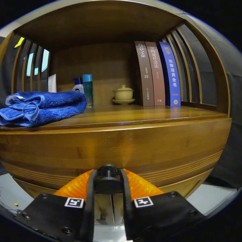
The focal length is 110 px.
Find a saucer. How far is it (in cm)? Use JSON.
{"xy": [123, 102], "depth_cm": 38.5}
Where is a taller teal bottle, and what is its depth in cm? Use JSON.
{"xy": [88, 90], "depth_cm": 38.4}
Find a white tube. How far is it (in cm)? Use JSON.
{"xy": [52, 83], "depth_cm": 36.8}
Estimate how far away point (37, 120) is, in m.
0.134
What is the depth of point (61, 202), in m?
0.054
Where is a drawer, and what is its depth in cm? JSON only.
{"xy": [110, 148], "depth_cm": 12.4}
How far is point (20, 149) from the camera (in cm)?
12.7
